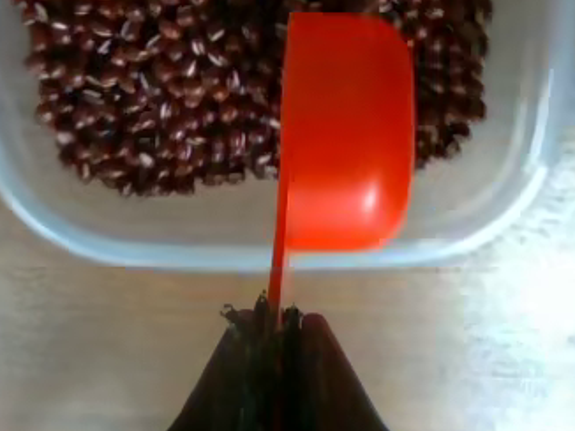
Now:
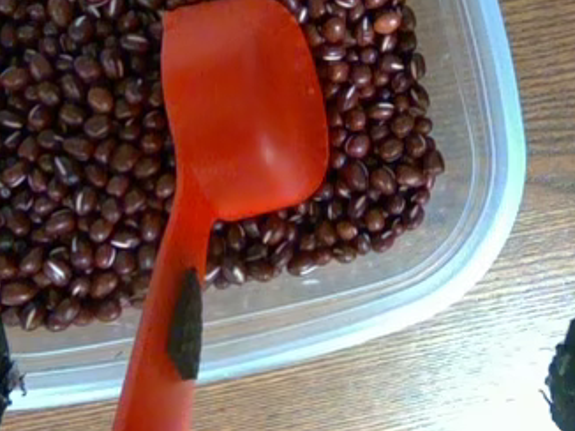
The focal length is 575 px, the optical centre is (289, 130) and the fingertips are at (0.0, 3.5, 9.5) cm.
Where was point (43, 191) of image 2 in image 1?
[132, 94]
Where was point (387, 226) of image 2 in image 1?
[424, 153]
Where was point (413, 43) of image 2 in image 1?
out of view
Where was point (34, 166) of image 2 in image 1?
[124, 73]
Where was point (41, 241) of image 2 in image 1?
[131, 132]
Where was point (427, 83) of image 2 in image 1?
[490, 31]
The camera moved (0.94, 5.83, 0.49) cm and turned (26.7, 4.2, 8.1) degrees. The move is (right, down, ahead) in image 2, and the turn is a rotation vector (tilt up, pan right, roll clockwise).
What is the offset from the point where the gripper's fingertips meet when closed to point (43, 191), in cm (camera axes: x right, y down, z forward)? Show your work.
In image 1: (132, 94)
Lens distortion: small
Corrected for the turn = (132, 94) rotated by (-26.7, -4.2, -8.1) degrees = (84, 407)
Shift in y = 407 − 191 = 216 px
Pixels from centre = 407 − 130 = 277 px
Depth = (focal length × move down − pixels from centre × move ahead) ÷ shift = (575 × 5.83 − 277 × 0.49) ÷ 216 = (3352.25 − 135.73) ÷ 216 = 3216.52 ÷ 216 = 14.9 cm
Right of the camera = (x − centre x) × depth ÷ focal length = (43 − 289) × 14.9 ÷ 575 = -6.4 cm
Down from the camera = (y − centre y) × depth ÷ focal length = (191 − 130) × 14.9 ÷ 575 = 1.6 cm
Offset = (right, down, depth) − fingertips = (-6.4, 1.6, 14.9) − (0.0, 3.5, 9.5) = (-6.4, -1.9, 5.4) cm
Between the fingers? no
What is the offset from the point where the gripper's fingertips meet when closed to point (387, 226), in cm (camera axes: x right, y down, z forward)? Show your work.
In image 1: (424, 153)
Lens distortion: small
Corrected for the turn = (424, 153) rotated by (-26.7, -4.2, -8.1) degrees = (417, 425)
Shift in y = 425 − 226 = 199 px
Pixels from centre = 425 − 130 = 295 px
Depth = (focal length × move down − pixels from centre × move ahead) ÷ shift = (575 × 5.83 − 295 × 0.49) ÷ 199 = (3352.25 − 144.55) ÷ 199 = 3207.7 ÷ 199 = 16.1 cm
Right of the camera = (x − centre x) × depth ÷ focal length = (387 − 289) × 16.1 ÷ 575 = 2.7 cm
Down from the camera = (y − centre y) × depth ÷ focal length = (226 − 130) × 16.1 ÷ 575 = 2.7 cm
Offset = (right, down, depth) − fingertips = (2.7, 2.7, 16.1) − (0.0, 3.5, 9.5) = (2.7, -0.8, 6.6) cm
Between the fingers? no
